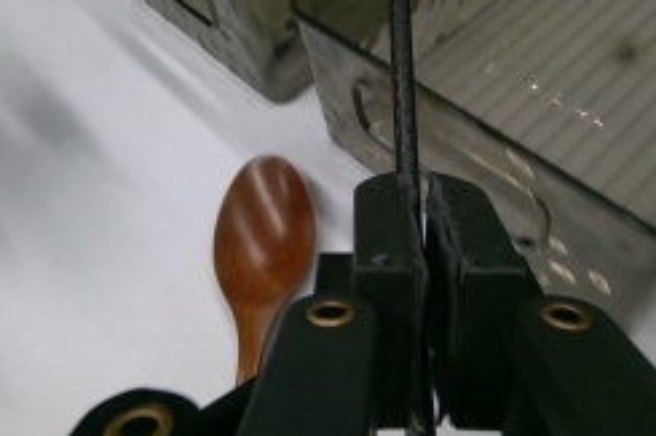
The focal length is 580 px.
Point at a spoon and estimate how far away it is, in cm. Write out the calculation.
Pixel: (266, 223)
Edge pixels: (215, 270), (306, 270)
Span in the image = 306 - 215 = 91 px
True span ~ 3.6 cm
Depth = focal length * true span / span in the image = 580 * 3.6 / 91 = 22.9 cm
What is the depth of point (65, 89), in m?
0.321
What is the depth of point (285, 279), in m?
0.219
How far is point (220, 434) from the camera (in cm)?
6.0
